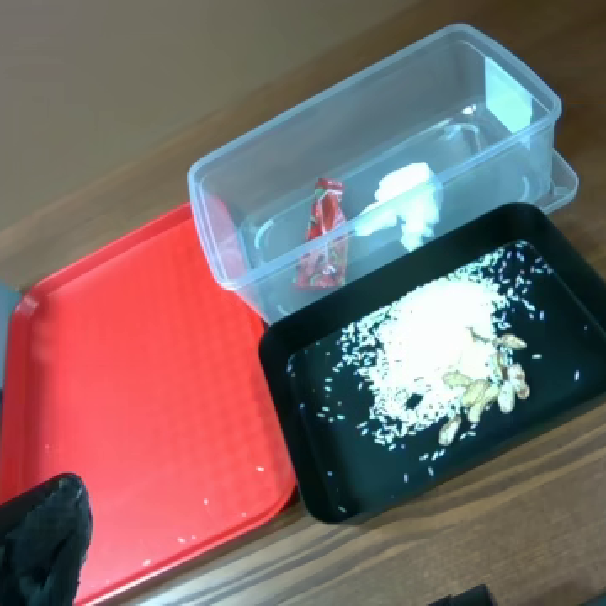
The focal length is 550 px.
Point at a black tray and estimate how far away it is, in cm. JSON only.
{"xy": [588, 354], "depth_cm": 41.3}
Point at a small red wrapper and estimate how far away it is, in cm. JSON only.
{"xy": [324, 263], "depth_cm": 45.6}
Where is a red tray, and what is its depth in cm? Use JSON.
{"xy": [137, 411], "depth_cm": 52.6}
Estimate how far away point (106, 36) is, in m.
0.674
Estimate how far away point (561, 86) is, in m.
0.579
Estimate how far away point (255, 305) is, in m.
0.475
